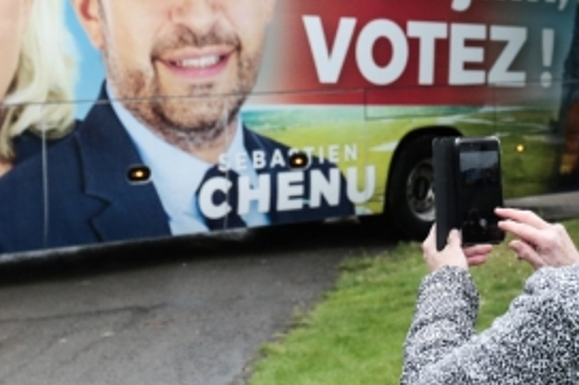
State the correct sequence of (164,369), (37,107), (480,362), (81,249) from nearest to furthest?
(480,362) → (164,369) → (37,107) → (81,249)

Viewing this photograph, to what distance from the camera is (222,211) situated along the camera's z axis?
13523 mm

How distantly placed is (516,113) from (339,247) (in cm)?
226

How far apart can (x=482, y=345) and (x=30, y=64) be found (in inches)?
403

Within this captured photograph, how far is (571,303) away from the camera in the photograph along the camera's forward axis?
94.0 inches

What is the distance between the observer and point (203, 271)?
13327 millimetres

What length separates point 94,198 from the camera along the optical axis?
12759 millimetres

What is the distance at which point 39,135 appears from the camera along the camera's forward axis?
1239 cm

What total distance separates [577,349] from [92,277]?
11.0 m

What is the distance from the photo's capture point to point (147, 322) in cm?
1076

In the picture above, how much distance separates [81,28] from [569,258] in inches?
401

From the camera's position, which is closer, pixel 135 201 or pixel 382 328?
pixel 382 328

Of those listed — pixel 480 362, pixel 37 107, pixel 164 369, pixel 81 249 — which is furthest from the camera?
pixel 81 249

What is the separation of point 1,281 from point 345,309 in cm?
377

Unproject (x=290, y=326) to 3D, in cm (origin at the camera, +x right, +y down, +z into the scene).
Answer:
(1, 91, 1038)

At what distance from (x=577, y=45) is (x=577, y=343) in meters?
13.8

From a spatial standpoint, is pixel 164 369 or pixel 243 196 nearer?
pixel 164 369

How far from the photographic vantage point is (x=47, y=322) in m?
10.9

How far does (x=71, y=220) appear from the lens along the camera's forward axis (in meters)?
12.6

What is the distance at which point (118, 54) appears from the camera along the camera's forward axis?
1281 centimetres

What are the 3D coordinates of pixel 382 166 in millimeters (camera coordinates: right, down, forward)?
(875, -242, 14477)

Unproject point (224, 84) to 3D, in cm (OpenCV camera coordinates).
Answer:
(-57, -96, 1349)

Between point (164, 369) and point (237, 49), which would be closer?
point (164, 369)
